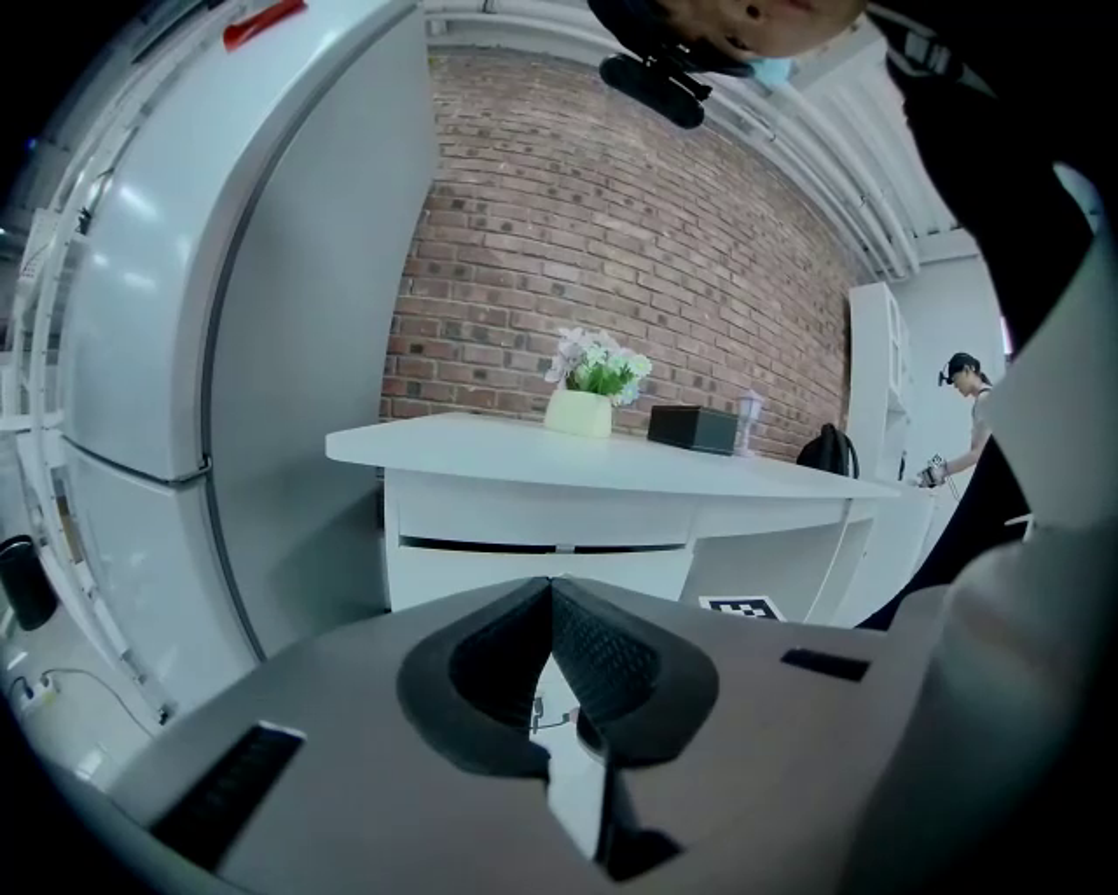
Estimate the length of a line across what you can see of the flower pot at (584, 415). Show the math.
Actual size ~ 11.4 cm
Opposite edges: (548, 407), (610, 419)
Apparent size = sqrt((610 - 548)**2 + (419 - 407)**2) = 63 px
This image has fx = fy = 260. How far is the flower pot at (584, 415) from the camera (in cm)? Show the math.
Distance = focal length * actual size / apparent size = 260 * 11.4 / 63 = 47.0 cm
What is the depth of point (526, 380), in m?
0.748
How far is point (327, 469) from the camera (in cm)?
40.3
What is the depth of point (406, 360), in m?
0.663
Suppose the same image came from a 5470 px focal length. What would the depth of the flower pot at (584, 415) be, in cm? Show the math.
Distance = focal length * actual size / apparent size = 5470 * 11.4 / 63 = 989.8 cm
